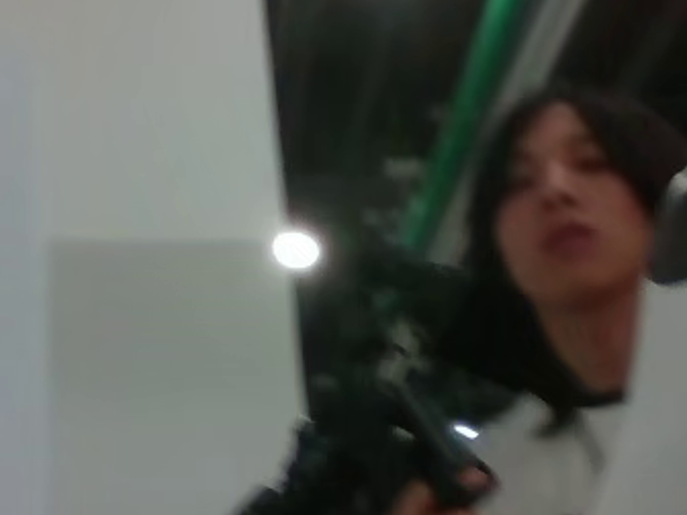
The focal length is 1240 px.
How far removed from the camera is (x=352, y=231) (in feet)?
14.961

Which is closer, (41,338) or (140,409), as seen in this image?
(41,338)

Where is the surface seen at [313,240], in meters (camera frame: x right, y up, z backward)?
(-0.108, 0.064, -4.564)

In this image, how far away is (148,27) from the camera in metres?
2.125

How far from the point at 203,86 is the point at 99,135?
202mm

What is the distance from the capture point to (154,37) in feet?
6.950

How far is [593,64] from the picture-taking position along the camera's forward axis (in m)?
3.574

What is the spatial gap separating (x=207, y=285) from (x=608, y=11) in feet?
6.150

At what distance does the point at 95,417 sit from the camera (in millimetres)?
1773

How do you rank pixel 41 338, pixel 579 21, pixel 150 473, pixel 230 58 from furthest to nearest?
pixel 579 21, pixel 230 58, pixel 150 473, pixel 41 338

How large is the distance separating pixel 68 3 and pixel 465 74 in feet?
5.705

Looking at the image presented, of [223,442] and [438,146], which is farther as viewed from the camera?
[438,146]

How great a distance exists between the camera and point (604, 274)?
1.169 meters

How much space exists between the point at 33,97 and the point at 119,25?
1.186m

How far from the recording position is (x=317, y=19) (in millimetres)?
3713

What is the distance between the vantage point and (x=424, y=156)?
422.9 cm

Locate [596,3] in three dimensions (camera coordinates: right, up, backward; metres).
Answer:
(0.648, 0.656, -3.351)

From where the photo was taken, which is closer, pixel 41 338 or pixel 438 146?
pixel 41 338

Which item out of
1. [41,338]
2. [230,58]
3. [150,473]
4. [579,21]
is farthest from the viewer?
[579,21]

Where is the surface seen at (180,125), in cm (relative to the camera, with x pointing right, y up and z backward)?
(-26.6, 21.7, -204.4)

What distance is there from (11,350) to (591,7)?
106.24 inches

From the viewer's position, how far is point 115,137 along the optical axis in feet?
6.582

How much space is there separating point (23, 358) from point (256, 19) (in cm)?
140.7
